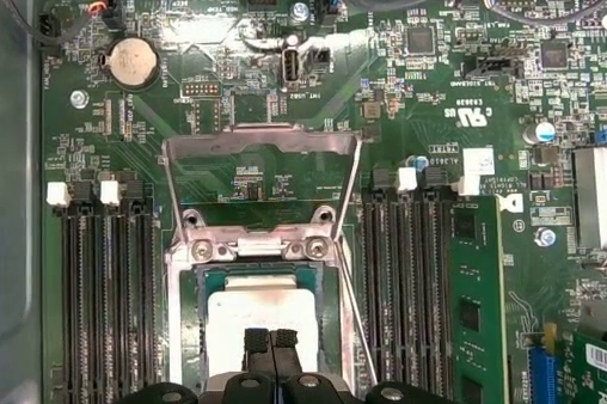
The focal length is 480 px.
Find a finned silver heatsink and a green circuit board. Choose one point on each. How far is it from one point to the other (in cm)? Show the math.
Finned silver heatsink: at (601, 166), depth ≈ 18.7 cm
Green circuit board: at (442, 81), depth ≈ 20.2 cm
Offset across the image ≈ 6.8 cm
Depth offset = 20.2 - 18.7 = 1.5 cm
Distance = √(offset across the image² + depth offset²) = √(6.8² + 1.5²) = 7.0 cm
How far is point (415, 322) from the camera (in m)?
0.193
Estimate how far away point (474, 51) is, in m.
0.203
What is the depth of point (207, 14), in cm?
20.3
